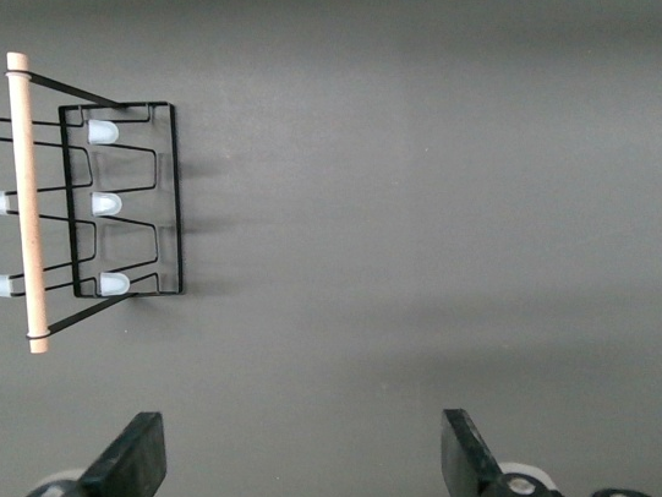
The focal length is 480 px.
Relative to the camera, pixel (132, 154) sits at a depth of 56.7 centimetres.
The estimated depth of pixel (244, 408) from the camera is 59.5 centimetres.
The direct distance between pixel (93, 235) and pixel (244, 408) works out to 28.3 centimetres.
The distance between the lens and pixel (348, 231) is 56.8 centimetres.
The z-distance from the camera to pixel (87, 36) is 55.4 centimetres.
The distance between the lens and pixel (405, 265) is 56.9 centimetres.
